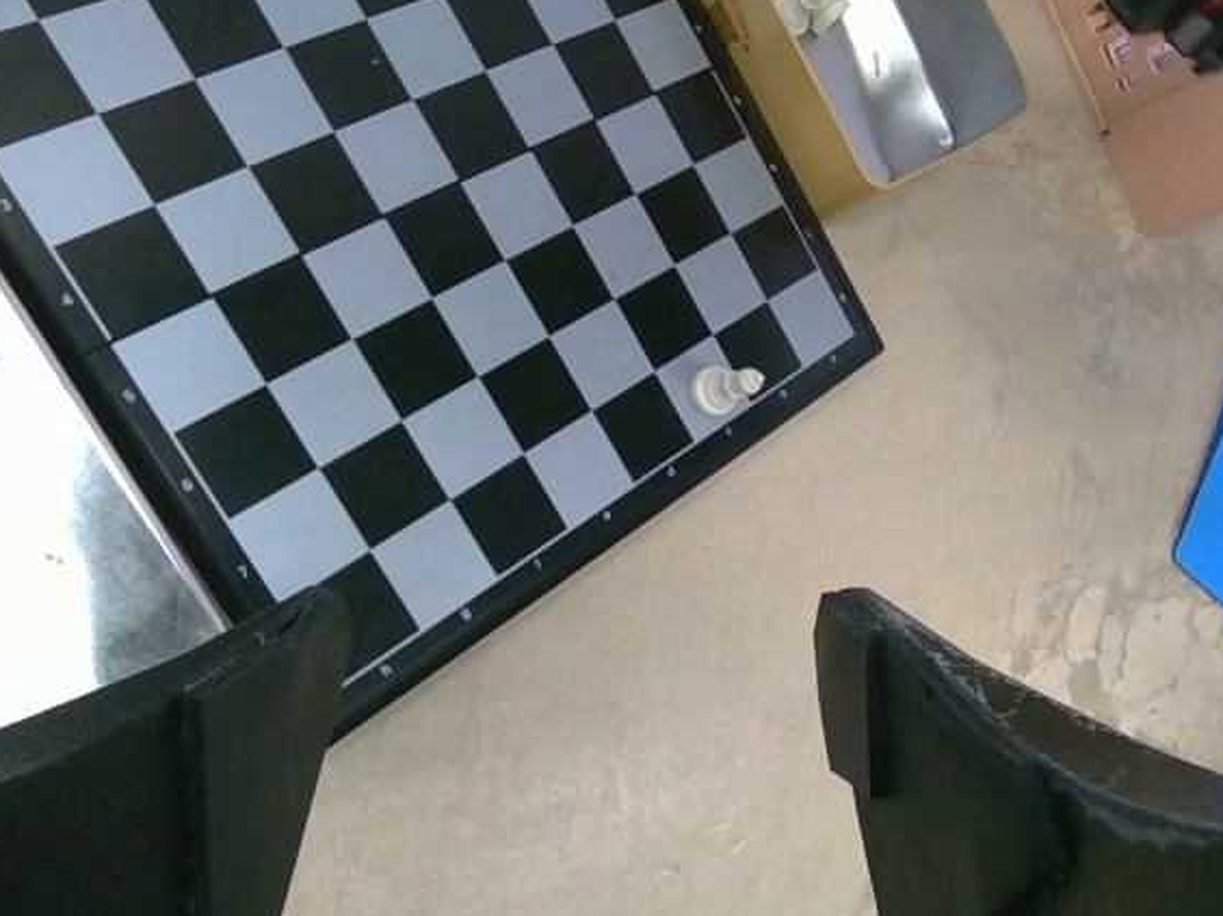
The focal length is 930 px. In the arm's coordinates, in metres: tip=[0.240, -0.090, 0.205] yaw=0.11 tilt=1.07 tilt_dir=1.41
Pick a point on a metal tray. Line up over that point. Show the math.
Metal tray: pixel (37, 598)
Spot straight below the gripper: (379, 609)
Gap right in the image ≈ -0.098 m
Gap up in the image ≈ 0.002 m
Image right, in the arm's axes = (cos(yaw), sin(yaw)) = (cos(0.11), sin(0.11)) = (0.994, 0.110)
Image up, in the arm's axes = (-sin(yaw), cos(yaw)) = (-0.110, 0.994)
Move = gap right × image right + gap up × image up = -0.098 × (0.994, 0.110) + 0.002 × (-0.110, 0.994) = (-0.098, -0.009) m
New position = tip + move = (0.240, -0.090) + (-0.098, -0.009) = (0.142, -0.099) m
Length of the move = √((-0.098)² + (-0.009)²) = 0.098 m
Lined up before the move (within 0.02 m)? 0.098 ≥ 0.02, so no
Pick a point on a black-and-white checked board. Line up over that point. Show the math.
Black-and-white checked board: pixel (388, 213)
Spot straight below the gripper: (379, 609)
Gap right in the image ≈ -0.005 m
Gap up in the image ≈ 0.134 m
Image right, in the arm's axes = (cos(yaw), sin(yaw)) = (cos(0.11), sin(0.11)) = (0.994, 0.110)
Image up, in the arm's axes = (-sin(yaw), cos(yaw)) = (-0.110, 0.994)
Move = gap right × image right + gap up × image up = -0.005 × (0.994, 0.110) + 0.134 × (-0.110, 0.994) = (-0.020, 0.133) m
New position = tip + move = (0.240, -0.090) + (-0.020, 0.133) = (0.220, 0.043) m
Length of the move = √((-0.020)² + 0.133²) = 0.134 m
Lined up before the move (within 0.02 m)? 0.134 ≥ 0.02, so no
